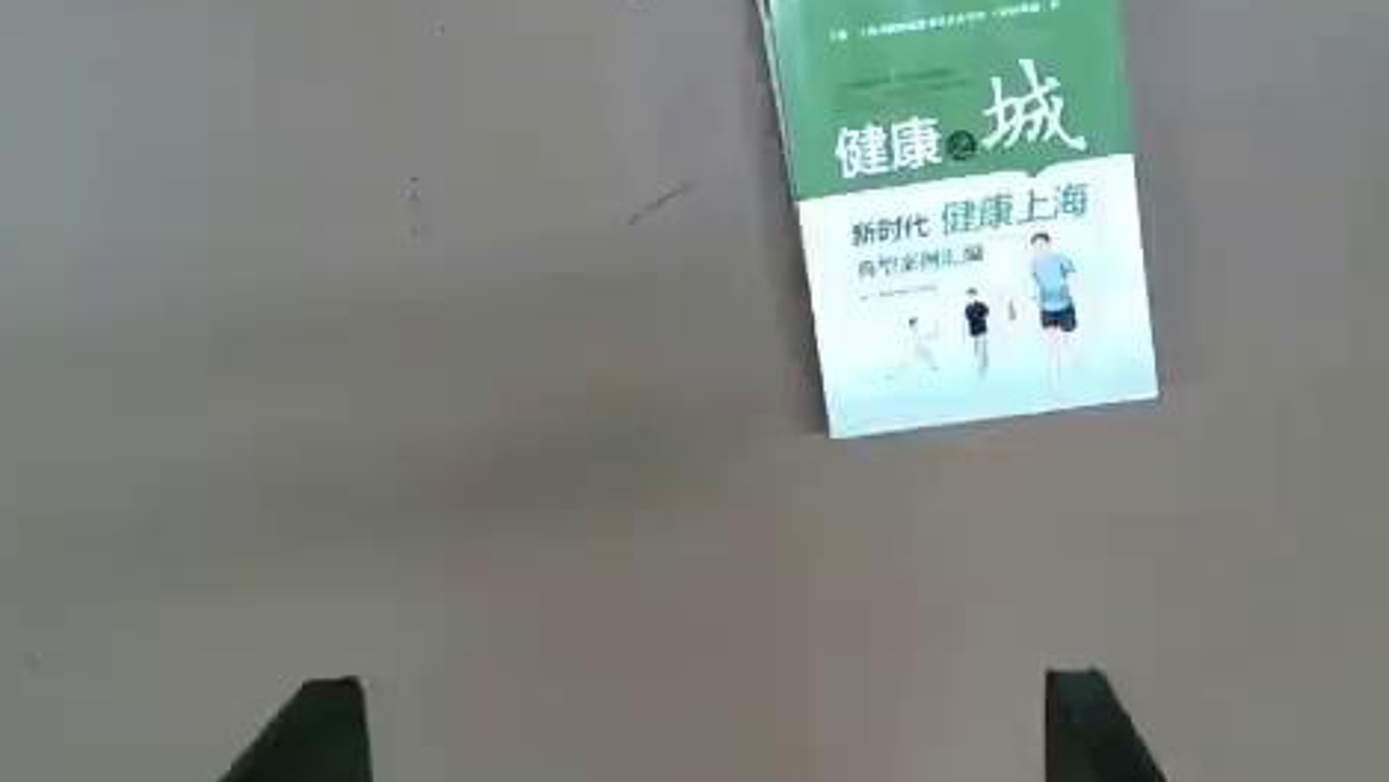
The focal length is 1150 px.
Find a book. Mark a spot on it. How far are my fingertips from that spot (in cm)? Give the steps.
Where the fingertips would meet: at (717, 679), depth ≈ 15.6 cm
Book: at (949, 81), depth ≈ 57.4 cm
Forward = object depth − fingertip depth = 57.4 − 15.6 = 41.8 cm
Right of the fingertips ≈ 9.3 cm
Down from the fingertips ≈ -15.3 cm
Straight-line distance = √(forward² + right² + down²) = √(41.8² + 9.3² + (-15.3)²) = 45.5 cm
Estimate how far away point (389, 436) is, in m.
0.642
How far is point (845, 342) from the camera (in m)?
0.597
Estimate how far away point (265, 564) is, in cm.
65.3
